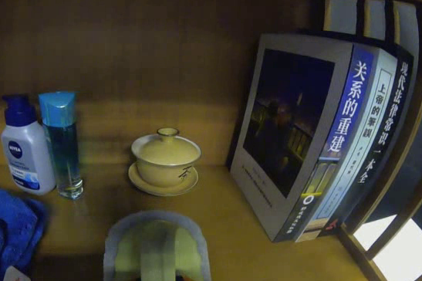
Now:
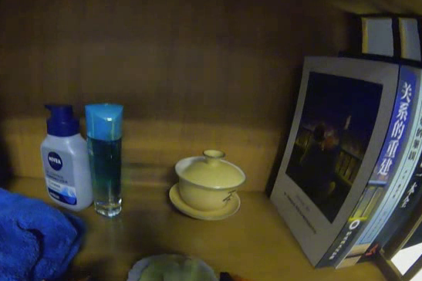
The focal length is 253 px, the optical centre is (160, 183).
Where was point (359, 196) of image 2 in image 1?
[311, 172]
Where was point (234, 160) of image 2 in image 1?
[190, 135]
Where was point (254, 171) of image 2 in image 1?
[213, 145]
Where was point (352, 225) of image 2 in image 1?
[306, 201]
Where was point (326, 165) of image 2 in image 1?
[279, 141]
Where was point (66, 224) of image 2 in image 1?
[27, 211]
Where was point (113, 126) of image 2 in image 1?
[66, 113]
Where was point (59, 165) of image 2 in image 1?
[19, 153]
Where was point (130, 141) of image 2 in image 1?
[87, 122]
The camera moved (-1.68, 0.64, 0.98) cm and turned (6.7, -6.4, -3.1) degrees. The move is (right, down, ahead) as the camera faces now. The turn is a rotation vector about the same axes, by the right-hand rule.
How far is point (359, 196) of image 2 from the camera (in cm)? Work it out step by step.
Match in image 1: (311, 172)
Lens distortion: too large to triangulate
Depth by eye ≈ 17.3 cm
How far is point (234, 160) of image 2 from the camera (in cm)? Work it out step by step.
Match in image 1: (190, 135)
Lens distortion: too large to triangulate
Depth by eye ≈ 35.3 cm
